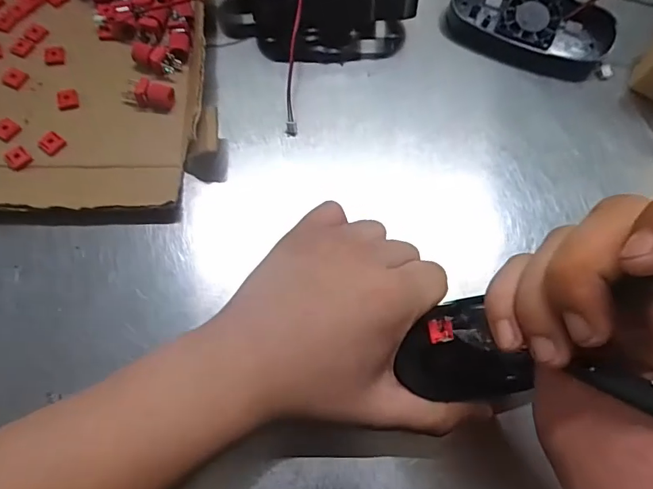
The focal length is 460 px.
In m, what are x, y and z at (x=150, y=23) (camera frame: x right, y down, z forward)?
(-0.126, -0.158, 0.321)

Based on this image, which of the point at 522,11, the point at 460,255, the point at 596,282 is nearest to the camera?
the point at 596,282

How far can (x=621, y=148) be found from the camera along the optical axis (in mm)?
323

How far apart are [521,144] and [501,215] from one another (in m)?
0.07

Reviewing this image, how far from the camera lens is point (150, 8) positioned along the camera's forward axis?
0.33 metres

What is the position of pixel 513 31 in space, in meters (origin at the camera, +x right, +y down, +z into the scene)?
(0.133, -0.152, 0.337)

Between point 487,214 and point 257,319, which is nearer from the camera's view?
point 257,319

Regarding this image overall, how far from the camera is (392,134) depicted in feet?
1.03

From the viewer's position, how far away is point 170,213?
0.28 meters

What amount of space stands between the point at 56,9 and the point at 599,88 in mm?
405

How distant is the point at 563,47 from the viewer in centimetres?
34.3

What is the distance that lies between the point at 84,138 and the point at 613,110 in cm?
36.6

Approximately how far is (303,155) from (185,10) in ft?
0.47

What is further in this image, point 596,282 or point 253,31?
point 253,31

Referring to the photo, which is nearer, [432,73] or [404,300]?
[404,300]

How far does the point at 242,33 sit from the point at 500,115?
0.656 ft

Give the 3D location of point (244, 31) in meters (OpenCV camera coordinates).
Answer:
(-0.063, -0.163, 0.349)

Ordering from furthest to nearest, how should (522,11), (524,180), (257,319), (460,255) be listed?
1. (522,11)
2. (524,180)
3. (460,255)
4. (257,319)

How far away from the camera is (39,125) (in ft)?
0.98

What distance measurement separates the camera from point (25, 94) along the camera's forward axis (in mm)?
306

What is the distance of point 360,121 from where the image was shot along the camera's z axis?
0.32 m

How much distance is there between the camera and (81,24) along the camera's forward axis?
332 mm

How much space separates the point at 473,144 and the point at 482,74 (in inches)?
2.52
